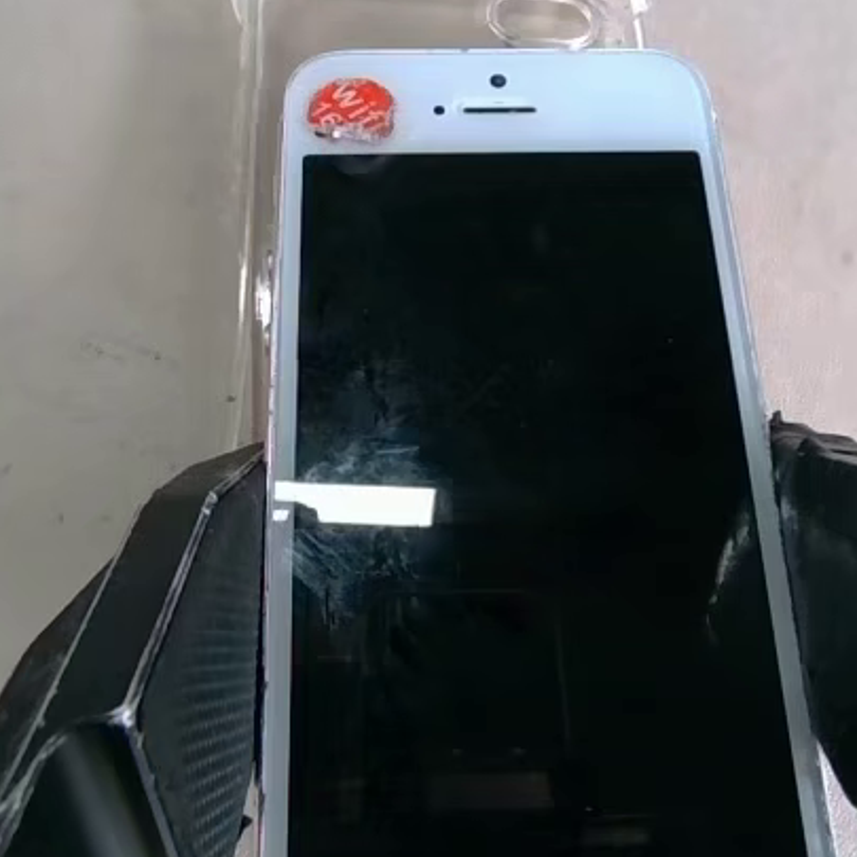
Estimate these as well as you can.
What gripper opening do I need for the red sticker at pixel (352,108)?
10 millimeters
